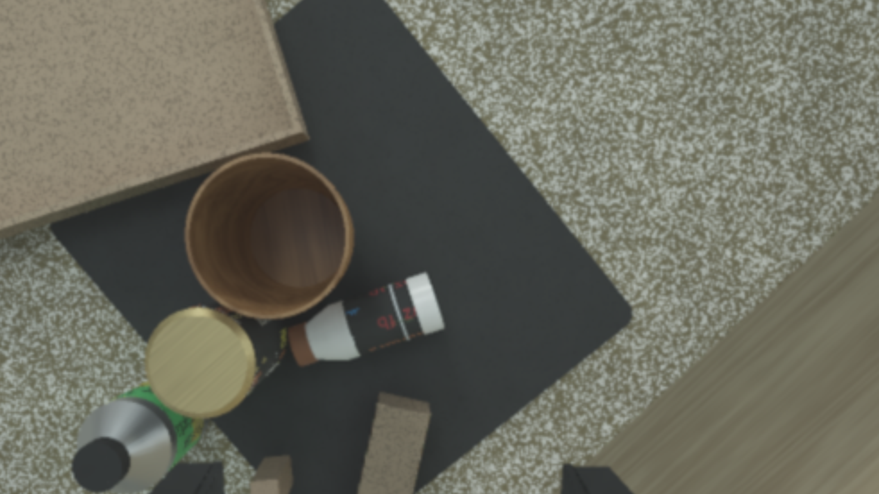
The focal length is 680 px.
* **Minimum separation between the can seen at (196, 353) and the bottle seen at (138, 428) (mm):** 21
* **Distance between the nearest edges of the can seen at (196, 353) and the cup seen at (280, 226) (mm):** 6
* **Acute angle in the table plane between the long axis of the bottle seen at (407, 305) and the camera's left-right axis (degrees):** 19
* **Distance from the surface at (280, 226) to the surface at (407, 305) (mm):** 116
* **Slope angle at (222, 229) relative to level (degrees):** 86
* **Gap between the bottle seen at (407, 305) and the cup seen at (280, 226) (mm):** 13
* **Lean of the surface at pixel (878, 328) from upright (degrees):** 0
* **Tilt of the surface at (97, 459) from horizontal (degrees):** 0
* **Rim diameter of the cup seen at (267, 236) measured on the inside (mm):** 89
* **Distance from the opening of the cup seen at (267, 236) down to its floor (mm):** 123
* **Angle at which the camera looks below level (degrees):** 87
